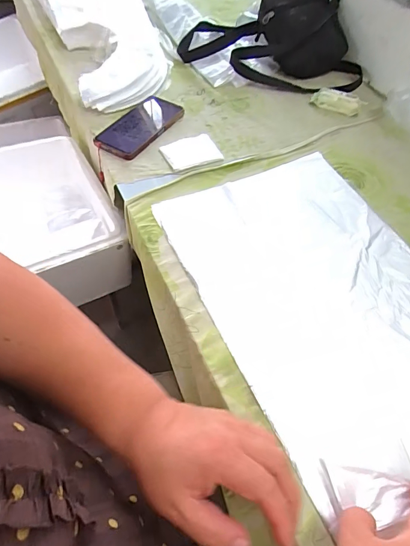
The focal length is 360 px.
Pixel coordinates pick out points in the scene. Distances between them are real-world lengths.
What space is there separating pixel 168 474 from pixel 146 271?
27.7 cm

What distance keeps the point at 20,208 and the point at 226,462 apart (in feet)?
1.991

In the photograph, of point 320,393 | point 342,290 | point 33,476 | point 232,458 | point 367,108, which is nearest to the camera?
point 33,476

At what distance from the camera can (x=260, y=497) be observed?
0.870 feet

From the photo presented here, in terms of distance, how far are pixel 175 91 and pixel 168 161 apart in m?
0.206

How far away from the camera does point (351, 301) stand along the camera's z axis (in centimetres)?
45.2

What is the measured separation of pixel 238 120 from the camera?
65.3 centimetres

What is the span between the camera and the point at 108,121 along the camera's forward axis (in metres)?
0.650

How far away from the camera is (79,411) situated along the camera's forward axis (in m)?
0.305

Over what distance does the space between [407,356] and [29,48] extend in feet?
5.742

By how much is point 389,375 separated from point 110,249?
42.1cm

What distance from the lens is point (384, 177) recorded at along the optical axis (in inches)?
22.92

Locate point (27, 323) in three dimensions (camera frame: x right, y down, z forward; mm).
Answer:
(-147, 41, 304)

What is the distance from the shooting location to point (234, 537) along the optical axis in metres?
0.269

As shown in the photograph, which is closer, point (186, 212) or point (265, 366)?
point (265, 366)

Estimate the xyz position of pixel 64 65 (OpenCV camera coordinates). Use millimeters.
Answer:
(-297, -440, 759)

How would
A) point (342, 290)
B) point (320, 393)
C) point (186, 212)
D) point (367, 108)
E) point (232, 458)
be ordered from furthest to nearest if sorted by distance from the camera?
point (367, 108), point (186, 212), point (342, 290), point (320, 393), point (232, 458)

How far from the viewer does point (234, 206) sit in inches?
20.64

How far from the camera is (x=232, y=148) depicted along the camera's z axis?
2.005 ft

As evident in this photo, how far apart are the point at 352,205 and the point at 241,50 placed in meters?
0.394

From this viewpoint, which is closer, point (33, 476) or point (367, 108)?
point (33, 476)

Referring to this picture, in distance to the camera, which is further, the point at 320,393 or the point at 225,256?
the point at 225,256

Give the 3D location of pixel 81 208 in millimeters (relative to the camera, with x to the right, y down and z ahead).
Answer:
(-237, -125, 699)
